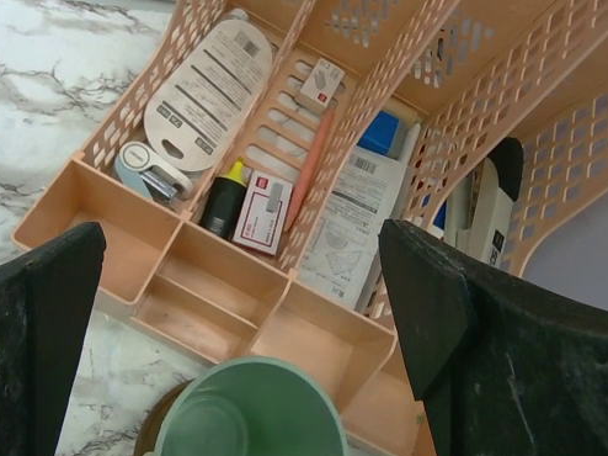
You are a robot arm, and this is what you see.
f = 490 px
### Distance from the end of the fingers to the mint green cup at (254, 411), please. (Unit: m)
~0.203 metres

